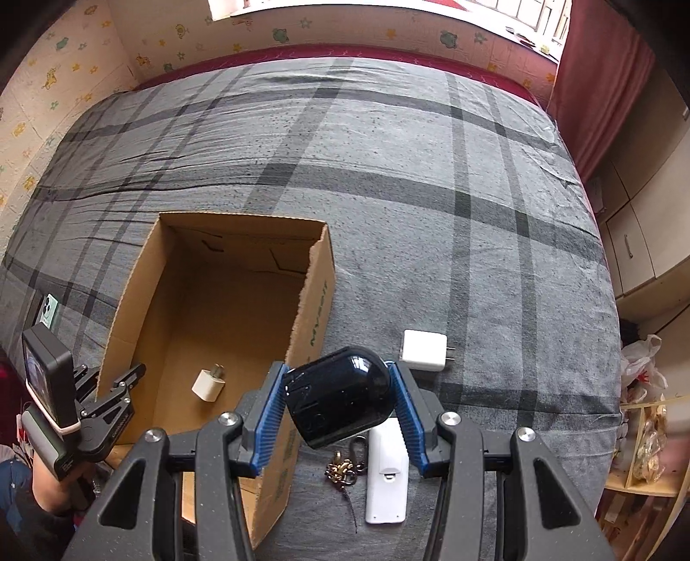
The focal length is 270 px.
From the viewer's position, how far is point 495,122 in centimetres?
45.7

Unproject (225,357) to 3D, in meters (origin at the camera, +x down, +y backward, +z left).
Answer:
(0.072, -0.306, 0.144)

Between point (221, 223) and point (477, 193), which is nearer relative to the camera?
point (221, 223)

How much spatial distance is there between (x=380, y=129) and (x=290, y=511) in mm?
634

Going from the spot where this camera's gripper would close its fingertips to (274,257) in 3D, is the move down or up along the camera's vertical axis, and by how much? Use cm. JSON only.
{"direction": "up", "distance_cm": 8.6}

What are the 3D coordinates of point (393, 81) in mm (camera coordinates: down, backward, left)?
(-555, -497, -137)

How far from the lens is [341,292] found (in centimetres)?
33.0

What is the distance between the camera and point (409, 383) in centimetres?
9.5

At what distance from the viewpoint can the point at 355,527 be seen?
0.746 feet

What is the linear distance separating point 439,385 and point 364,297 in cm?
14.1

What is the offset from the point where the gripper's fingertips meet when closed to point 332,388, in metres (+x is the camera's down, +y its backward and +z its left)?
(-0.003, 0.032, 0.004)

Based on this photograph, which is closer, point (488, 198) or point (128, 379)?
point (128, 379)

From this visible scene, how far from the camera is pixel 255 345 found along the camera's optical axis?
0.310 m

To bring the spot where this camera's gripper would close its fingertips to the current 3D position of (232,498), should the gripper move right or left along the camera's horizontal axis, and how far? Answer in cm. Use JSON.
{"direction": "left", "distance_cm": 2.6}

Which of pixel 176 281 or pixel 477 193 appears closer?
pixel 176 281

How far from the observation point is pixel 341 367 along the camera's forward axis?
10.2cm

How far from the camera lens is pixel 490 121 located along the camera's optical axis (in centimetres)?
45.7

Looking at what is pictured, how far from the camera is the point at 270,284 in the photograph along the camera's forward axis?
1.104ft

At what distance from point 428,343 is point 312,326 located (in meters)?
0.136

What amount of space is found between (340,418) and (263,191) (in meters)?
0.390

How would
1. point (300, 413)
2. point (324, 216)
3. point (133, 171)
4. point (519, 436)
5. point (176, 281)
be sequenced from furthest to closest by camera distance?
point (133, 171) → point (324, 216) → point (176, 281) → point (300, 413) → point (519, 436)

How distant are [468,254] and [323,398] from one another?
0.330m

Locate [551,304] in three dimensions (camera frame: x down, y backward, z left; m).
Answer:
(0.007, -0.311, -0.322)

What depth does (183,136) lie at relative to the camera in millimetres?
482

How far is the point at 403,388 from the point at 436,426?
25 millimetres

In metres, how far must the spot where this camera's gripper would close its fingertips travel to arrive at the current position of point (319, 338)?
0.151

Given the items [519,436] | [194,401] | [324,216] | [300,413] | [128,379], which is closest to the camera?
[519,436]
